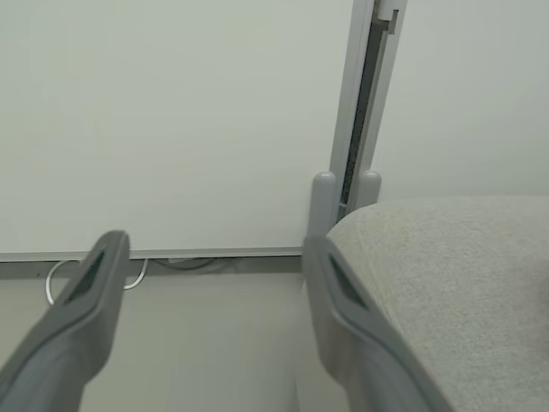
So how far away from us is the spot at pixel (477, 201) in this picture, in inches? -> 19.7in
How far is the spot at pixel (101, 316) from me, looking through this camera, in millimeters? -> 79mm
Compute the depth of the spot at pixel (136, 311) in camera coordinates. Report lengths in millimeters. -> 782mm
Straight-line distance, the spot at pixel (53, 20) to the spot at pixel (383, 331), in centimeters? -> 67.6cm
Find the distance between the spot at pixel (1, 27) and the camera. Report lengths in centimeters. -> 58.7cm
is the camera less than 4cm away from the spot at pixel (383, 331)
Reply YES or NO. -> NO
